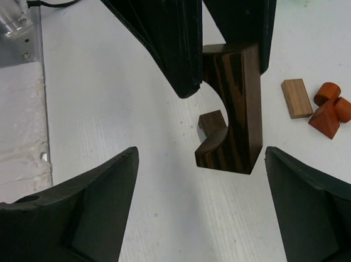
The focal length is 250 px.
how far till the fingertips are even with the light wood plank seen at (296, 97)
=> About 6.7 inches.
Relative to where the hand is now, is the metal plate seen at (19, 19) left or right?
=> The answer is left.
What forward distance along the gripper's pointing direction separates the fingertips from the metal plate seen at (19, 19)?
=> 10.4 inches.
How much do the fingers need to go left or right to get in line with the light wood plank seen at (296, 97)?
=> Close to 5.3 inches to the right.
